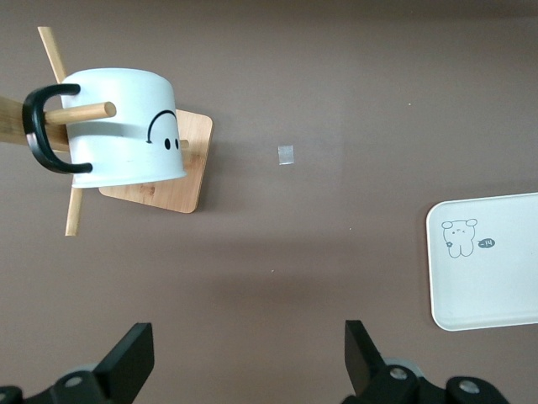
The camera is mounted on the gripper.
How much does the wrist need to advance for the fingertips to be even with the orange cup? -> This photo doesn't show any orange cup.
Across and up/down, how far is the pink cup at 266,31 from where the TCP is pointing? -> I don't see a pink cup.
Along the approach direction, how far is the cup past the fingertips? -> About 0.090 m.
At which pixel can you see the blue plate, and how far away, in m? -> I can't see the blue plate here.
